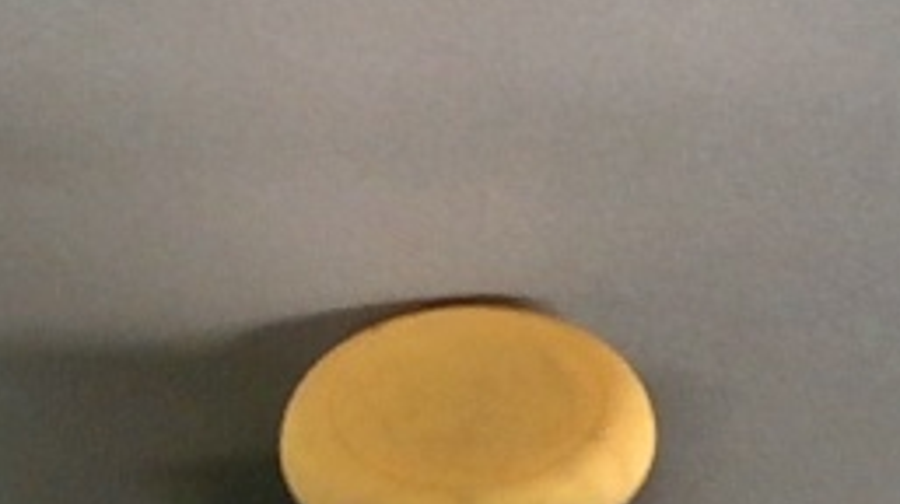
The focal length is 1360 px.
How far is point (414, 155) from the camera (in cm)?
14.9
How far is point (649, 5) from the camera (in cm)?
14.7
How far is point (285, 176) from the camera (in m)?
0.147
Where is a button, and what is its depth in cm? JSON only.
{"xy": [464, 449], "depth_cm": 13.4}
